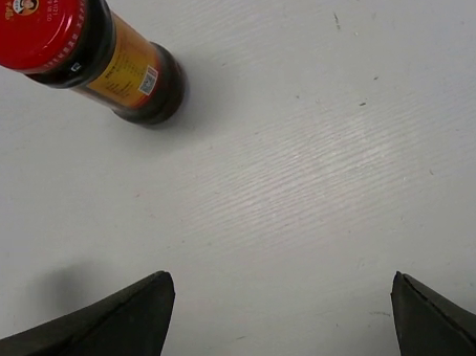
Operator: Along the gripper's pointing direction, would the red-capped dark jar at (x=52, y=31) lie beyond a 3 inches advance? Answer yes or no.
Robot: yes
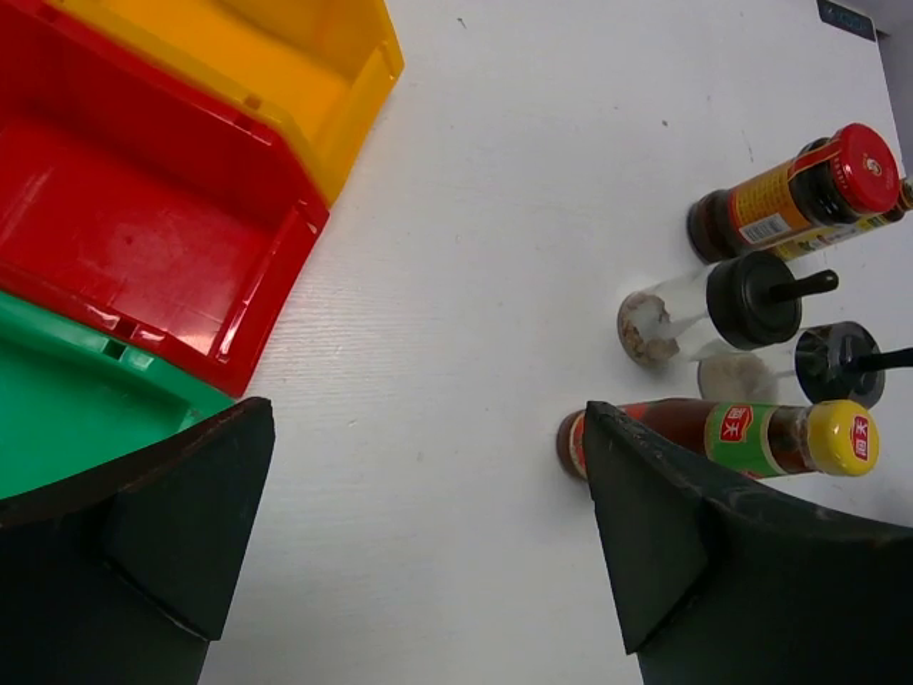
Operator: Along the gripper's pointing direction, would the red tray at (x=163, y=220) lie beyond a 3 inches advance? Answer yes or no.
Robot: yes
